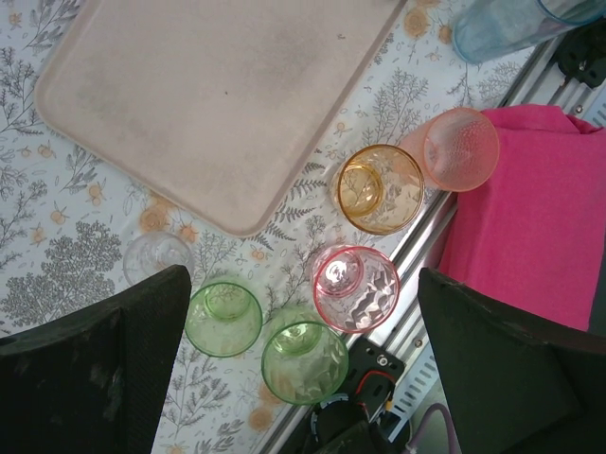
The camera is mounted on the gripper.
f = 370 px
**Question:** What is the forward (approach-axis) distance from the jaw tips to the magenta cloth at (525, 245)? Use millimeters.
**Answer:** About 171 mm.

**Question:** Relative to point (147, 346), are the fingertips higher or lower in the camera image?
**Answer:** In the camera image, the fingertips appear higher than point (147, 346).

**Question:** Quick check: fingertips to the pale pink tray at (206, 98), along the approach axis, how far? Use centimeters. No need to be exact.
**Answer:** About 28 cm along the axis.

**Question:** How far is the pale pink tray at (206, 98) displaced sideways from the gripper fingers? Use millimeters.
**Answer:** Best guess: 104 mm left.

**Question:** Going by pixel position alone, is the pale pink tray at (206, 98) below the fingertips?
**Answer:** No.

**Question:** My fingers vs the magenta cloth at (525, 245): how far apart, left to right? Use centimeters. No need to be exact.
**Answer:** Estimate: 25 cm right.

